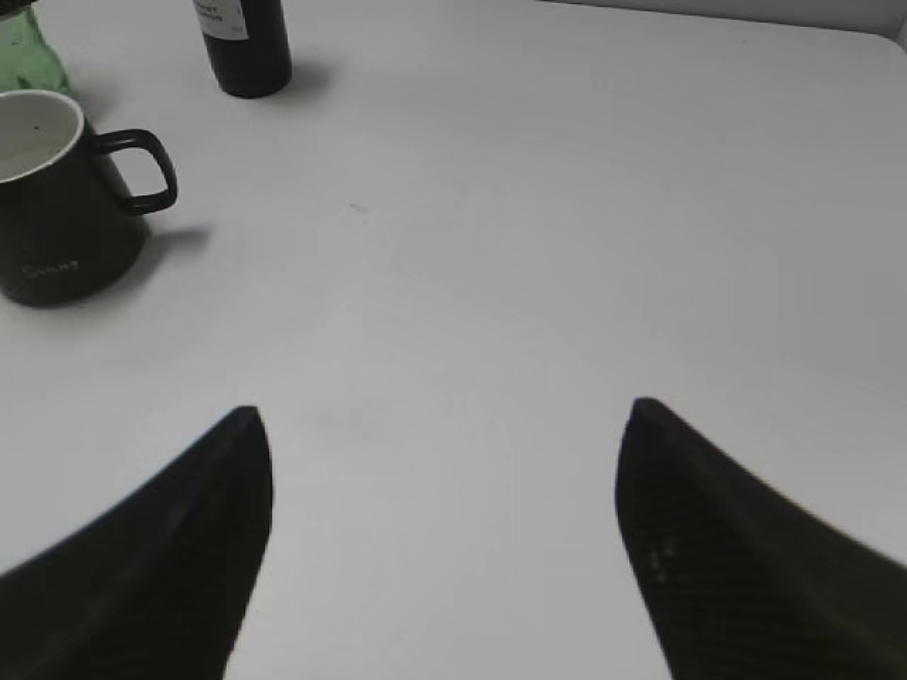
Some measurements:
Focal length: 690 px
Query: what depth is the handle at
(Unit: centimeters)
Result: 37.5 cm
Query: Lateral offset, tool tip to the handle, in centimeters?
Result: left by 17.6 cm
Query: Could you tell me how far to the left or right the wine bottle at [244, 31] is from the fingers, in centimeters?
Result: left by 13.3 cm
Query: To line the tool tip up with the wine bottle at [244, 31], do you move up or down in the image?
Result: up
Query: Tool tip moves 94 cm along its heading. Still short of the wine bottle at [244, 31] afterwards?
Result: no
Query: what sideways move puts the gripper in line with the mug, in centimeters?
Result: left by 19.1 cm
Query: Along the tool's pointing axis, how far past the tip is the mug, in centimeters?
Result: 25.6 cm
